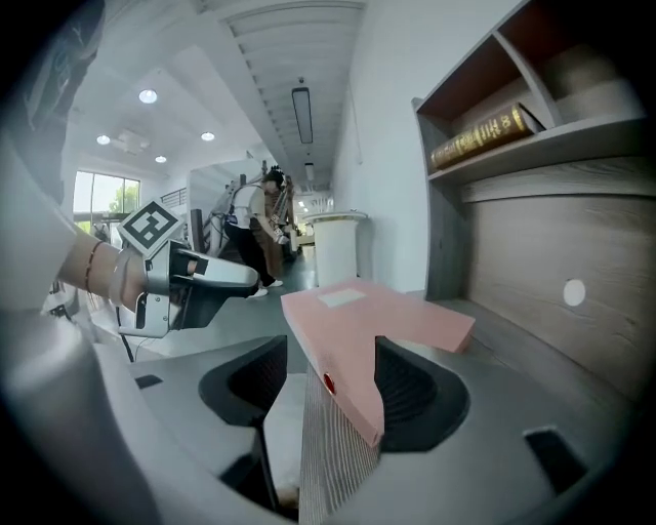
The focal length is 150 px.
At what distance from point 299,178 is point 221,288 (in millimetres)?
4625

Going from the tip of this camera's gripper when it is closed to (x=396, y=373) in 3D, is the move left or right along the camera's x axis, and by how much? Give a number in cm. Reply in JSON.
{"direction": "right", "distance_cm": 4.1}

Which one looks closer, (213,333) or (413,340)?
(413,340)

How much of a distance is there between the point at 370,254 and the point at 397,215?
0.583 metres

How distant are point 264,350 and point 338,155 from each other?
9.948 feet

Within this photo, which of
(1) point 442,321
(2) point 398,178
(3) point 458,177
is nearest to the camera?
(1) point 442,321

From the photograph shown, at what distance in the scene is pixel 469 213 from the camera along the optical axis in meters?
0.329

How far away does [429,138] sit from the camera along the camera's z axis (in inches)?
12.11

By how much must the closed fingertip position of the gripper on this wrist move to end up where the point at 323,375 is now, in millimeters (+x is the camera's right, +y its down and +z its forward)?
(0, 87, 62)

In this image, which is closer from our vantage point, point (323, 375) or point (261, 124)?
point (323, 375)

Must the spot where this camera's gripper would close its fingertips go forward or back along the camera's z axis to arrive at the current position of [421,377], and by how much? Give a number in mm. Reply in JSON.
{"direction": "back", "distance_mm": 57}

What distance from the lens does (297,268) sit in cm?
293.3

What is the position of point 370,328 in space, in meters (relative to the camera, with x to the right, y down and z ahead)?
(0.061, 0.098, 0.218)

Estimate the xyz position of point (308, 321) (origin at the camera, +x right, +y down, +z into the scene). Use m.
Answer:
(-0.036, 0.100, 0.255)

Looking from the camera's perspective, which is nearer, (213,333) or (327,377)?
(327,377)

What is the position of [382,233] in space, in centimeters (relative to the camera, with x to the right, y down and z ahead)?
(36.7, -20.4, 102.6)

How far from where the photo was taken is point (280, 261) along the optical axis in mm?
2611

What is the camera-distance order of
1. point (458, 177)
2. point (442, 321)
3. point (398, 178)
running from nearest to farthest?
point (442, 321)
point (458, 177)
point (398, 178)

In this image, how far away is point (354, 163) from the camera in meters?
1.554

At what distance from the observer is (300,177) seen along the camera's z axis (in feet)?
13.281

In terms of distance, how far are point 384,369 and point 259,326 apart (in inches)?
47.33

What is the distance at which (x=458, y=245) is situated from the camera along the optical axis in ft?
1.189

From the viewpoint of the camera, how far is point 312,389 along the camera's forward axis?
0.592ft

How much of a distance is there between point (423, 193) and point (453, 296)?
41.4 centimetres

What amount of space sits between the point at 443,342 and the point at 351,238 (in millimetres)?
865

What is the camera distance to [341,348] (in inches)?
7.25

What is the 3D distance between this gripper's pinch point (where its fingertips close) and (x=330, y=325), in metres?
0.139
